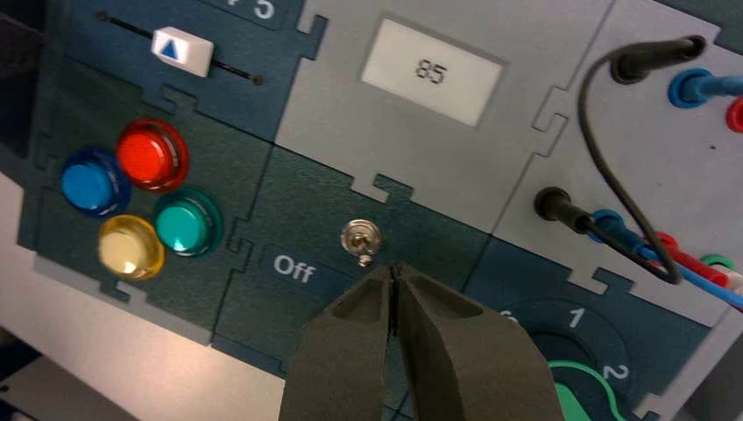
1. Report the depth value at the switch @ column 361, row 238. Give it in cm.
Its depth is about 16.1 cm.
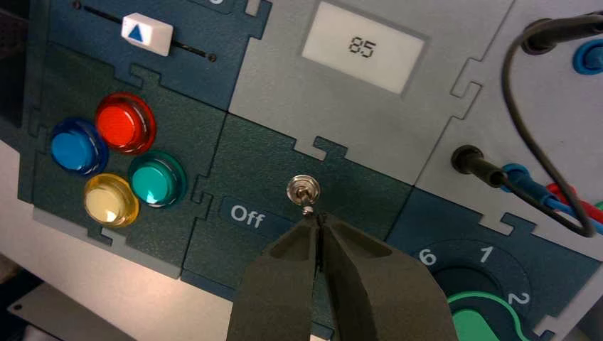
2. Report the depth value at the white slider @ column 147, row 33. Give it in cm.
Its depth is about 13.0 cm.
